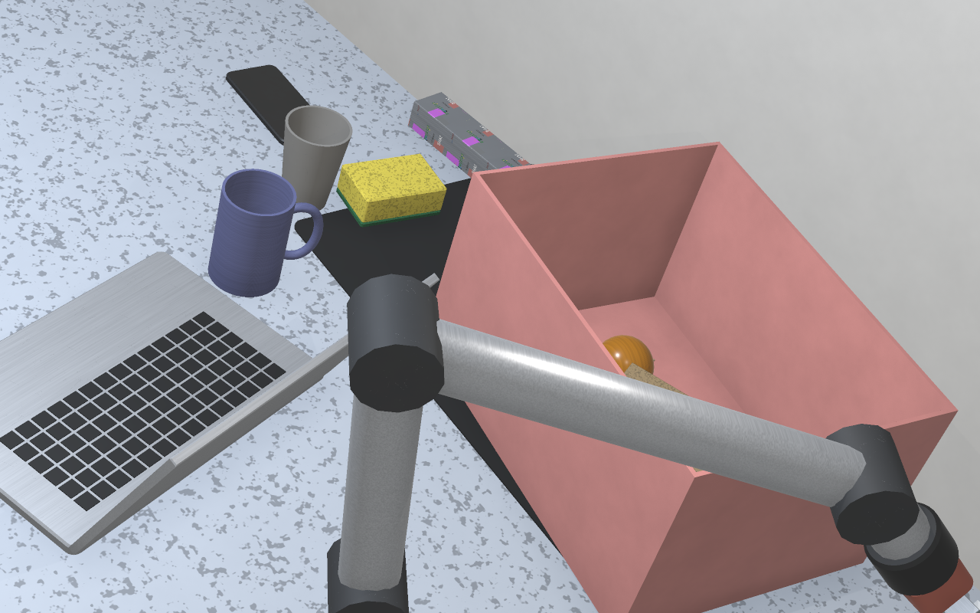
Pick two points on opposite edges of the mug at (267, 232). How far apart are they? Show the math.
Real size ≈ 12.7 cm
Endpoints: (257, 296), (278, 174)
Size in pixels = √((278 − 257)² + (296 − 174)²) = 124 px
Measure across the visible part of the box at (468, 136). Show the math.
Real size ≈ 5.7 cm
Endpoints: (450, 160), (479, 123)
Size in pixels = √((479 − 450)² + (160 − 123)²) = 47 px
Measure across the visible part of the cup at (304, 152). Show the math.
Real size ≈ 6.3 cm
Endpoints: (284, 145), (339, 165)
Size in pixels = √((339 − 284)² + (165 − 145)²) = 59 px
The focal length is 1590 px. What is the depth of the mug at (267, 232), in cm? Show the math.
Distance from the camera = focal length × real size ÷ size in pixels = 1590 × 12.7 ÷ 124 = 162.8 cm
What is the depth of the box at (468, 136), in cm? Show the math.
Distance from the camera = focal length × real size ÷ size in pixels = 1590 × 5.7 ÷ 47 = 192.8 cm
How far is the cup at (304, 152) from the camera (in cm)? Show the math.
Distance from the camera = focal length × real size ÷ size in pixels = 1590 × 6.3 ÷ 59 = 169.8 cm
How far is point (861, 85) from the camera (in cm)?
192.5
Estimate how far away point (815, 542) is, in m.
1.488
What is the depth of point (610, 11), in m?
2.185
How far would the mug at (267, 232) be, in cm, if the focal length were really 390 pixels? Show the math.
Distance from the camera = focal length × real size ÷ size in pixels = 390 × 12.7 ÷ 124 = 39.9 cm
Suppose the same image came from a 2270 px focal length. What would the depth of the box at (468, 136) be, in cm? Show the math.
Distance from the camera = focal length × real size ÷ size in pixels = 2270 × 5.7 ÷ 47 = 275.3 cm
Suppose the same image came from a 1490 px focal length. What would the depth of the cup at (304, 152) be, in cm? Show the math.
Distance from the camera = focal length × real size ÷ size in pixels = 1490 × 6.3 ÷ 59 = 159.1 cm
